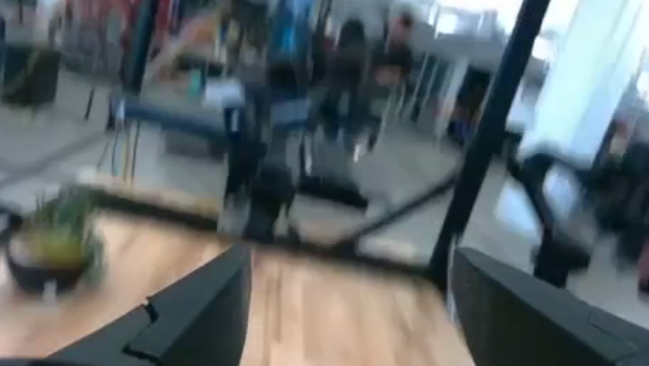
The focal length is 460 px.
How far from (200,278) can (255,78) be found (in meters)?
0.618

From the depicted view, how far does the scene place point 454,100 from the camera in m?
4.498

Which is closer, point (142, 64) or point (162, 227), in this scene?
point (162, 227)

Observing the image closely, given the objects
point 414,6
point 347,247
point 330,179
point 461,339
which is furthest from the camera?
point 414,6

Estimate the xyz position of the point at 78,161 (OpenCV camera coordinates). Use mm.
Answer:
(-1823, -163, 3333)

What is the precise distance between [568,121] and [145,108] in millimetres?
3638

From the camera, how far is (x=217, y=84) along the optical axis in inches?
54.01

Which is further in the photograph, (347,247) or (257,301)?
(347,247)

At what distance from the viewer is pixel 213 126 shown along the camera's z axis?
3.820 feet

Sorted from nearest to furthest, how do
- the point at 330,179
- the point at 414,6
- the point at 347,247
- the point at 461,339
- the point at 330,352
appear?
the point at 330,352
the point at 461,339
the point at 347,247
the point at 330,179
the point at 414,6

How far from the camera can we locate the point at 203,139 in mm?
1171

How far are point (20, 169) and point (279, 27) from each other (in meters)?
2.552

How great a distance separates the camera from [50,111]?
4.230m

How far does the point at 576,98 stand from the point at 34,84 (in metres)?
4.526

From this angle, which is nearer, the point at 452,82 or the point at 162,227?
the point at 162,227

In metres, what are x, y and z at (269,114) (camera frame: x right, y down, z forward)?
(-0.079, -0.098, 0.657)

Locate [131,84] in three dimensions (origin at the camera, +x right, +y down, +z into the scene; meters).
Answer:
(-0.517, -0.263, 1.208)

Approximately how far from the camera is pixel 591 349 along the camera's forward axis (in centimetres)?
6.2

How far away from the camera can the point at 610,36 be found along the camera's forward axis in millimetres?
3671

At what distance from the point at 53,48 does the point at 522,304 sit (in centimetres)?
472.5

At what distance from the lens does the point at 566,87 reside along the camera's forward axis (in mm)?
3810

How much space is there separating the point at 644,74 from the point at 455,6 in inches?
65.59

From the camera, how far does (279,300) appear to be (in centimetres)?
71.8
